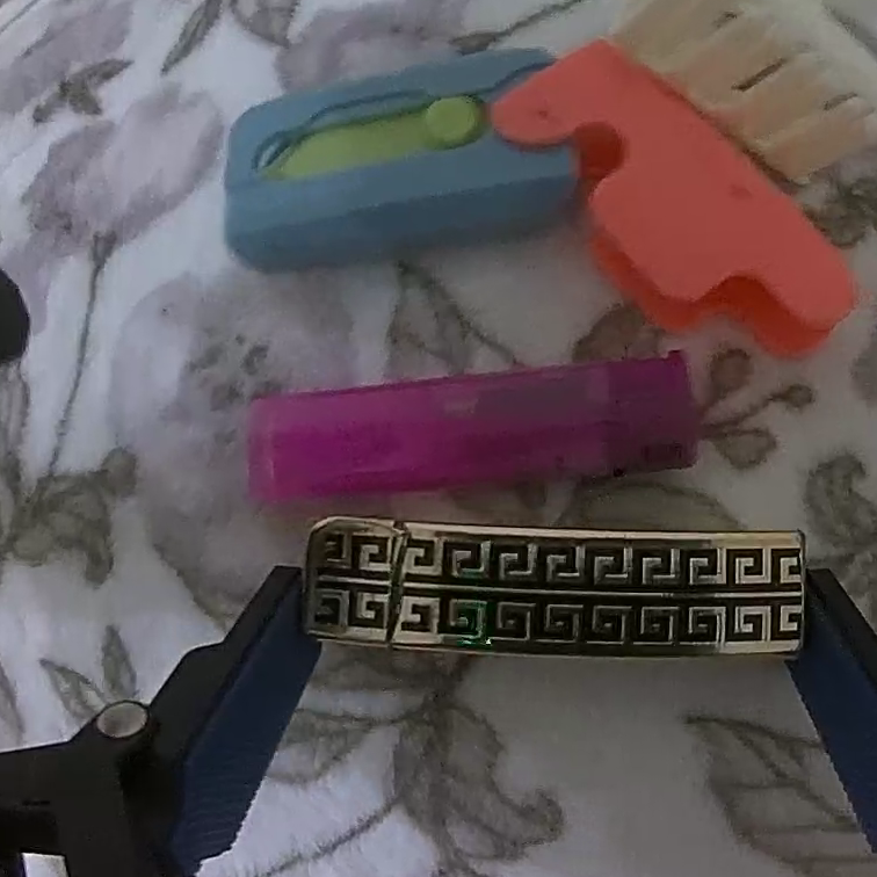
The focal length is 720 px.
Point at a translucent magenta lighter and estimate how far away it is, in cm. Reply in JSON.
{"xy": [468, 434], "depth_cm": 11.9}
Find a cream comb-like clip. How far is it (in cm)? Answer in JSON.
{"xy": [774, 53], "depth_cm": 10.8}
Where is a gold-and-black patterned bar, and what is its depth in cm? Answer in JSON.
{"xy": [553, 592], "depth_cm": 10.5}
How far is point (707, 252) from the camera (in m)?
0.113
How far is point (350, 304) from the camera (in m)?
0.137
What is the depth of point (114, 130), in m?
0.156
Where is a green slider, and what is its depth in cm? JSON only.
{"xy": [374, 142], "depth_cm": 12.7}
